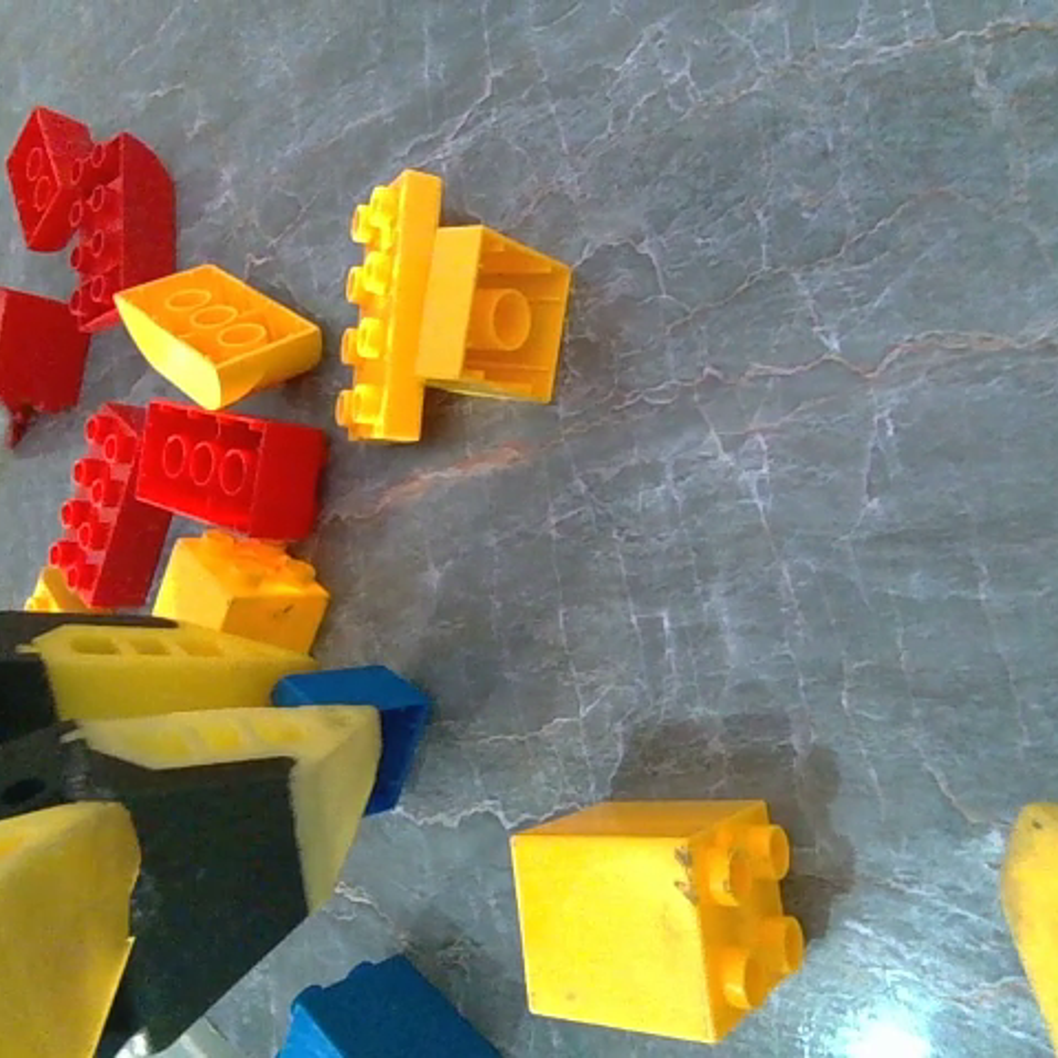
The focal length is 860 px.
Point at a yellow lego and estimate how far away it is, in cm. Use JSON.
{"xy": [649, 918], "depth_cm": 14.2}
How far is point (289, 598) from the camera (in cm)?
23.2
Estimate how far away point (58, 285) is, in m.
0.36
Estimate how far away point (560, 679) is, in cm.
19.4
